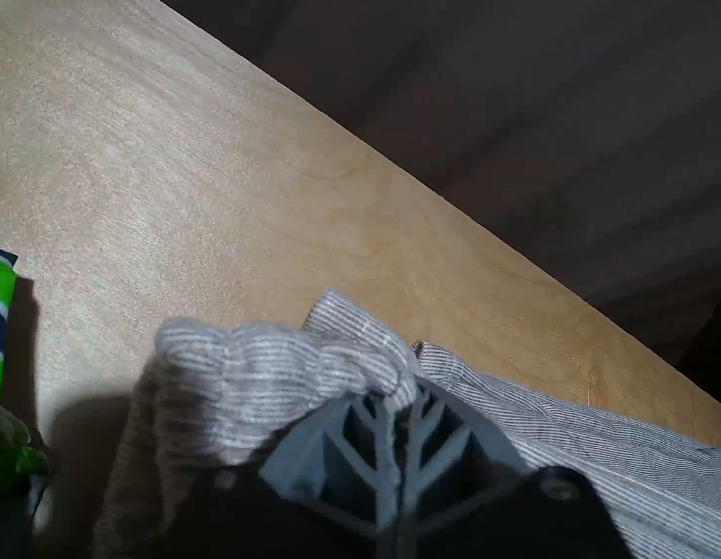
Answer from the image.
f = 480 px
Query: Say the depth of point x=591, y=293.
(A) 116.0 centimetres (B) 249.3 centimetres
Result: A
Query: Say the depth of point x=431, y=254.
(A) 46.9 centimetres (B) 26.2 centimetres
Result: B
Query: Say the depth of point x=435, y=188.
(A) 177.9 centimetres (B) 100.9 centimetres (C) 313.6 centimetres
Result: B
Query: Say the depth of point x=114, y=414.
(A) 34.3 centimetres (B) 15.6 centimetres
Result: B
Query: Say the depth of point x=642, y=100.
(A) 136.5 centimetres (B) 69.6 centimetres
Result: B
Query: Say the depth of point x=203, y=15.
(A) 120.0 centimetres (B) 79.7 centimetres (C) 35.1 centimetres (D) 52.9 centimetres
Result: B
